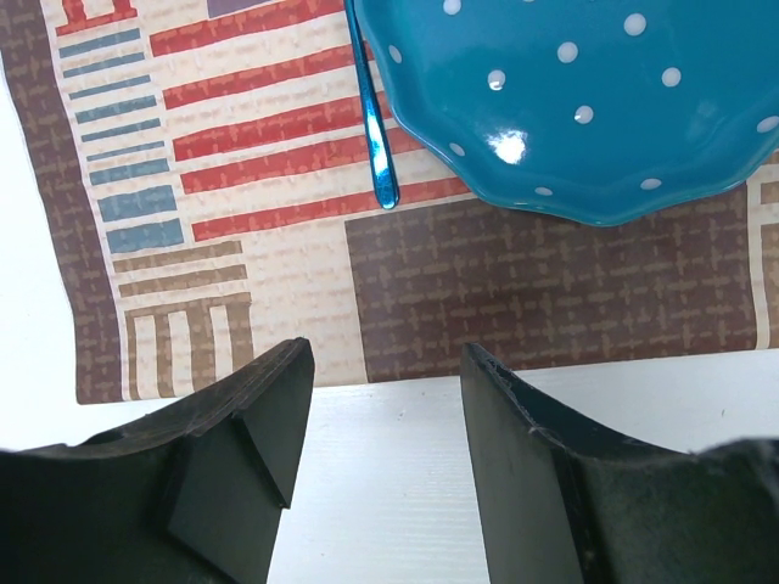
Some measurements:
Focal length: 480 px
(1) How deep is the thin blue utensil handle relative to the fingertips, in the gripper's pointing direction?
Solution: Around 10.7 centimetres.
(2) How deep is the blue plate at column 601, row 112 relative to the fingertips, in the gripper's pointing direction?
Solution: Around 10.9 centimetres.
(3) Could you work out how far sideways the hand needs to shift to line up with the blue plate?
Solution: Right by 9.2 centimetres.
